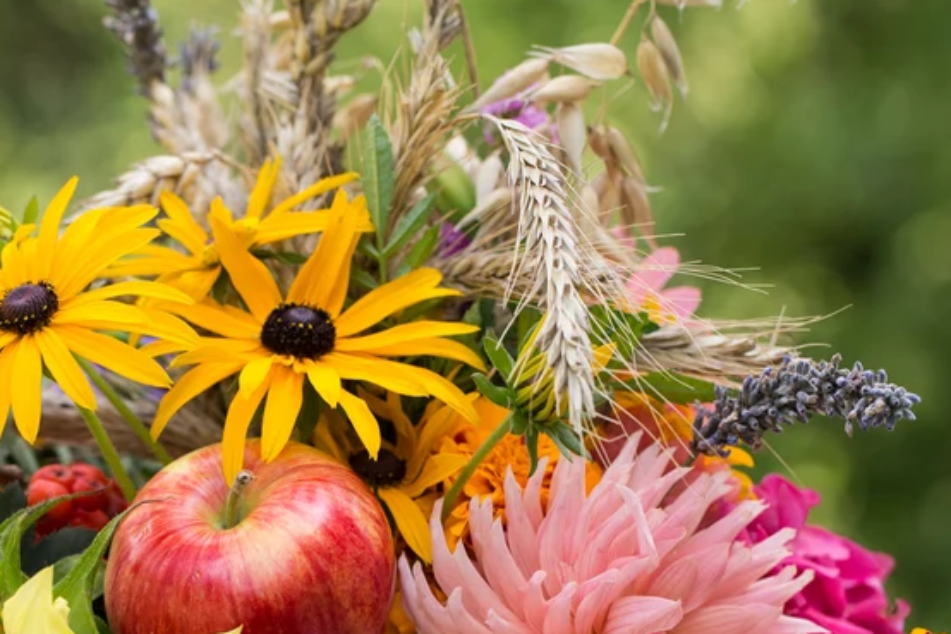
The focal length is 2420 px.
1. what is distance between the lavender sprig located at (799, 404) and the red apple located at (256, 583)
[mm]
About 131 mm.
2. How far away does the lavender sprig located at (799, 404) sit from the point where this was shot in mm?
About 556 mm.
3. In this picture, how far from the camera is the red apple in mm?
About 559 mm.
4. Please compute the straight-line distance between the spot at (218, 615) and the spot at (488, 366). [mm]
About 106 mm.
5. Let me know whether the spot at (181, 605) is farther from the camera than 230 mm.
Yes.
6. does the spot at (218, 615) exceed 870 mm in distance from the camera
No.
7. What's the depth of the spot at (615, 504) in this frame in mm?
About 575 mm.
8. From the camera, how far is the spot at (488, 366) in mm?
About 614 mm.
